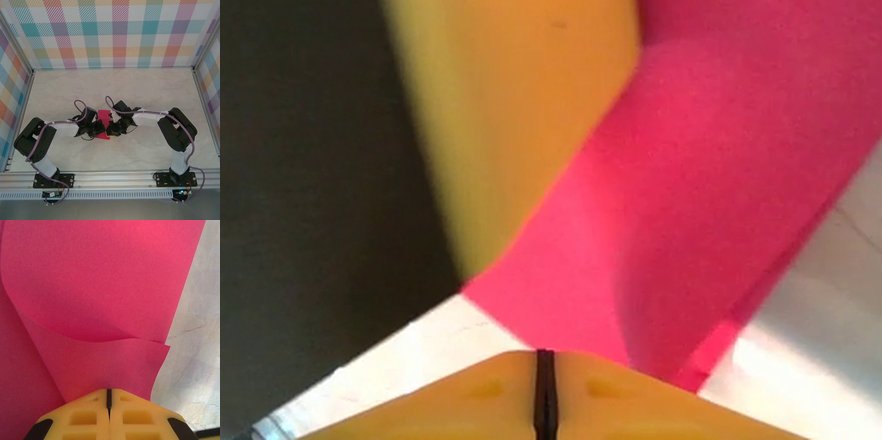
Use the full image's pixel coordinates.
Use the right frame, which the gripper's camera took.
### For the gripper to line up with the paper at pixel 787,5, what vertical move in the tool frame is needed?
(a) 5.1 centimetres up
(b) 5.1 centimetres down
(a) 5.1 centimetres up

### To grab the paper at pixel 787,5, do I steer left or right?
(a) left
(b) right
(b) right

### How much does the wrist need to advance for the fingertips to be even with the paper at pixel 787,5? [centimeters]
0.9 centimetres

